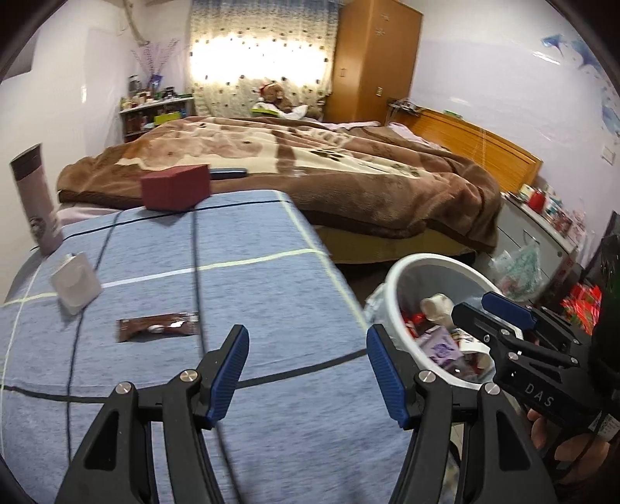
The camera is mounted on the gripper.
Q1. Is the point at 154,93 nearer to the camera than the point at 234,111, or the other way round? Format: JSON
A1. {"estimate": "point at 154,93"}

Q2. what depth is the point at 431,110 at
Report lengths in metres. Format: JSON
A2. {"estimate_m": 1.38}

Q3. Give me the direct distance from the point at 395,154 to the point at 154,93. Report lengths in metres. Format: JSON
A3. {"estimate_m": 2.32}

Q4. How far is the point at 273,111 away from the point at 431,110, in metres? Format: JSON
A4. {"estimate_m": 1.46}

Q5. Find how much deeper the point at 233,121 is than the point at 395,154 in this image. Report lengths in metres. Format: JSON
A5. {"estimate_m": 0.28}

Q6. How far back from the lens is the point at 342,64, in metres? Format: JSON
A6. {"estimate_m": 1.67}

